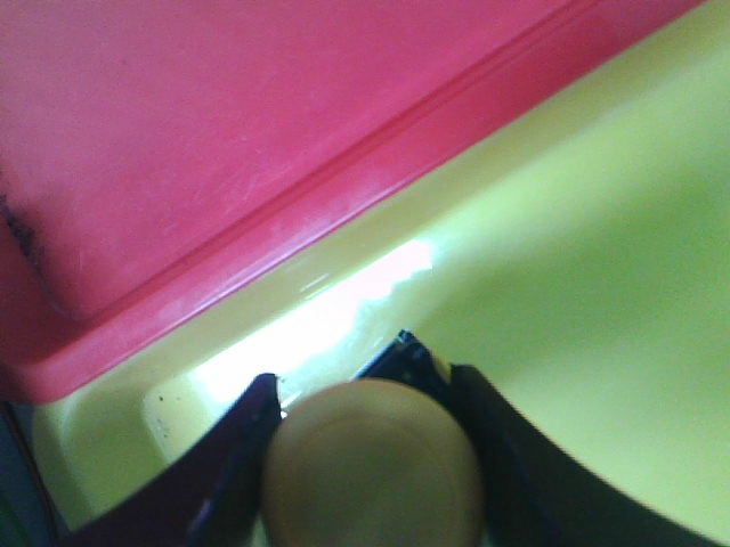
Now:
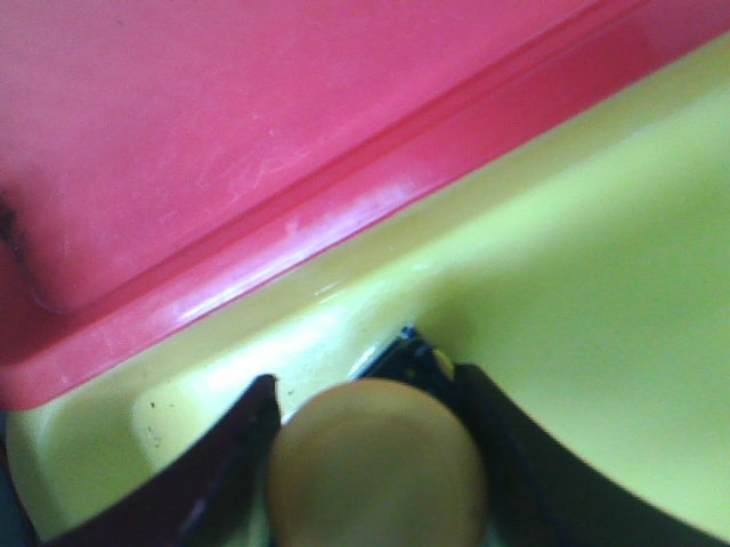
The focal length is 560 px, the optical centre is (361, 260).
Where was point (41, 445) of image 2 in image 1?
[64, 434]
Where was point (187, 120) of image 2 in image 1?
[185, 143]
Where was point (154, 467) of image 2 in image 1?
[165, 459]
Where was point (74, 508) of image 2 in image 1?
[96, 495]
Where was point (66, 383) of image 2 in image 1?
[85, 376]
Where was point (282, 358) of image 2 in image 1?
[275, 349]
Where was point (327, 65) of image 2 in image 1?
[305, 91]
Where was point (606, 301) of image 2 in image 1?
[553, 283]
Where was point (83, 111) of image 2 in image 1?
[94, 140]
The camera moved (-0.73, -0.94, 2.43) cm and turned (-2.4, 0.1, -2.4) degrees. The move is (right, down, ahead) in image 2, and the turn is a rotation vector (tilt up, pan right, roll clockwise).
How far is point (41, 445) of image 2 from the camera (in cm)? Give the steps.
Match in image 1: (64, 434)
Lens distortion: small
Without the rotation = (64, 434) rotated by (2.4, -0.1, 2.4) degrees = (60, 396)
Shift in y = 396 - 445 = -49 px
Pixels from centre = 396 - 260 = 136 px
Depth = (focal length * move down - pixels from centre * move ahead) / shift = (560 * (-0.94) - 136 * 2.43) / (-49) = (-526.4 - 330.48) / (-49) = -856.88 / (-49) = 17.5 cm
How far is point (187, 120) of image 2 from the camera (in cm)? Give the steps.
Match in image 1: (185, 143)
Lens distortion: small
Without the rotation = (185, 143) rotated by (2.4, -0.1, 2.4) degrees = (188, 111)
Shift in y = 111 - 120 = -9 px, too small to triangulate
Estimated depth: about 18.4 cm
